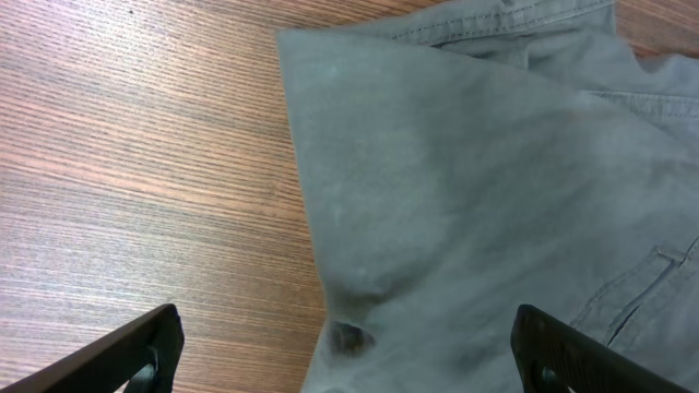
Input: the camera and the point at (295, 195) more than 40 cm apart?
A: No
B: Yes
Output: A
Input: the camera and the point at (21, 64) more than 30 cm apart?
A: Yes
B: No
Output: B
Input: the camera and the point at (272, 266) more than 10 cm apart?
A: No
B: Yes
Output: B
